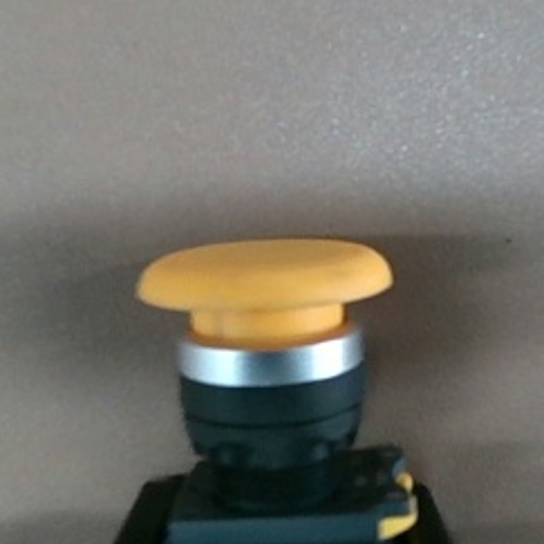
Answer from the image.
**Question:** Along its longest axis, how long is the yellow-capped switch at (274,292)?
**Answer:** 36 millimetres

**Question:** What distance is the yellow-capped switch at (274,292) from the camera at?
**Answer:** 126 millimetres

